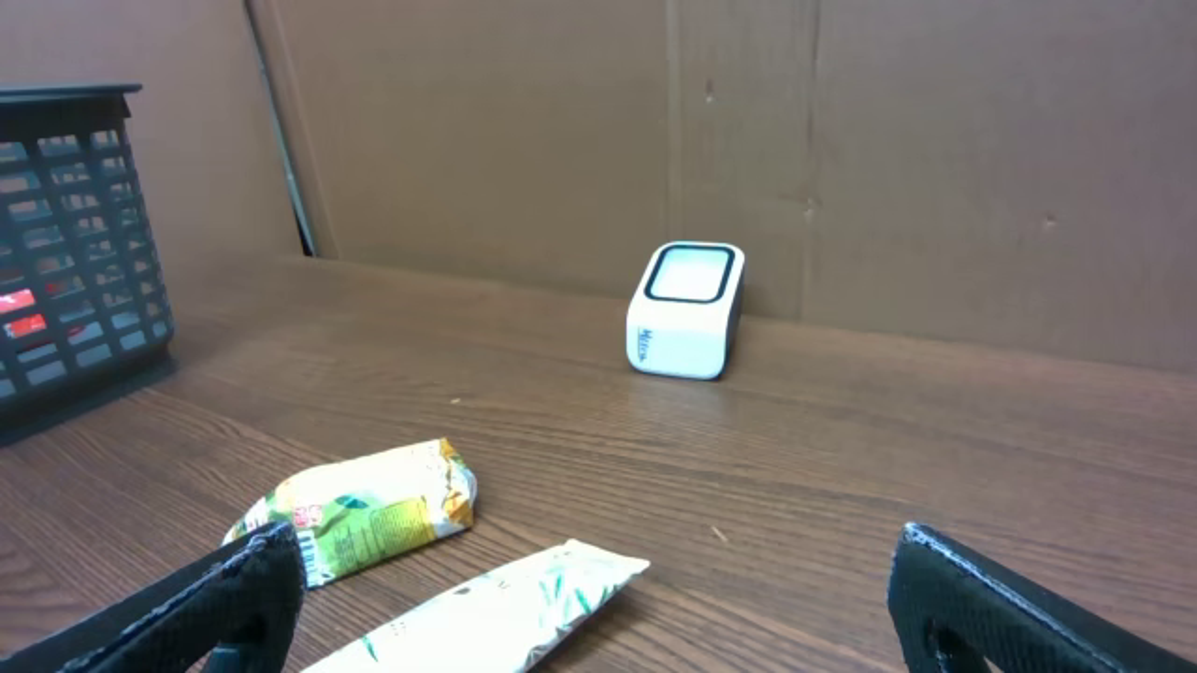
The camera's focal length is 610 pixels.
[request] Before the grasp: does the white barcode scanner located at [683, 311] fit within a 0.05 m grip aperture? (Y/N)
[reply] N
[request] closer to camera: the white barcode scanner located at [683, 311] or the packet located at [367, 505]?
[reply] That would be the packet.
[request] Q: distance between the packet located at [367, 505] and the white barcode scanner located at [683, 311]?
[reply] Around 29.6 cm.
